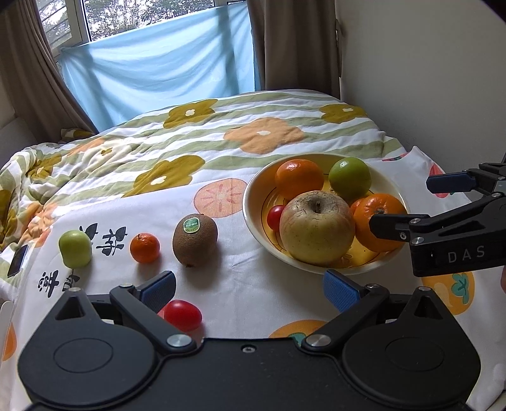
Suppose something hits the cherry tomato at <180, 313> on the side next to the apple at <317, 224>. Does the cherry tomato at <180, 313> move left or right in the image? left
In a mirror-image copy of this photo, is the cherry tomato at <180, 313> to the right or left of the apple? right
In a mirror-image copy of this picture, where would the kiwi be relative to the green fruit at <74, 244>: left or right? left
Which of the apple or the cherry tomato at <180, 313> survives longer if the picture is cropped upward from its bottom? the apple
